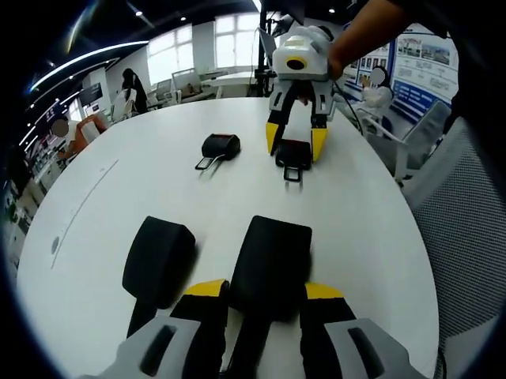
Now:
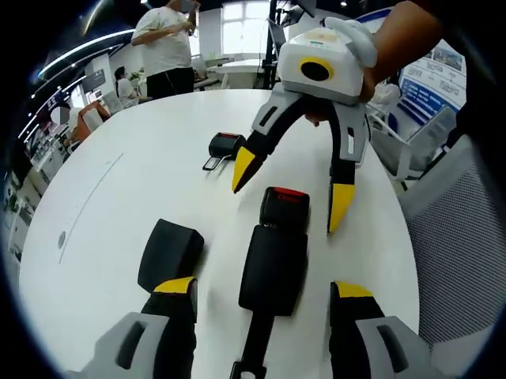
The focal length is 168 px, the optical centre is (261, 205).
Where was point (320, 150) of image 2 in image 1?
hidden
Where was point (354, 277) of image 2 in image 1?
[364, 272]
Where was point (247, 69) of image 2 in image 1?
[240, 81]
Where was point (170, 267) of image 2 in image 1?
[156, 266]
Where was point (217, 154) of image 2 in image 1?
[210, 154]
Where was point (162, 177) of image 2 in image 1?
[154, 179]
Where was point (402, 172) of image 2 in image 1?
[399, 171]
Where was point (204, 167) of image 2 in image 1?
[197, 167]
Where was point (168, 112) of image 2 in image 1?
[163, 121]
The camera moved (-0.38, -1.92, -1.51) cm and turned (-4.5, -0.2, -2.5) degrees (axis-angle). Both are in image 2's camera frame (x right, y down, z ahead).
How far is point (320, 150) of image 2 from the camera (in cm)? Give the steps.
Same point in image 1: hidden, so can't triangulate
Depth ≈ 28.0 cm
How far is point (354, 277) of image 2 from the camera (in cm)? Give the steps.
Same point in image 1: (364, 272)
Lens distortion: too large to triangulate
Depth ≈ 14.6 cm
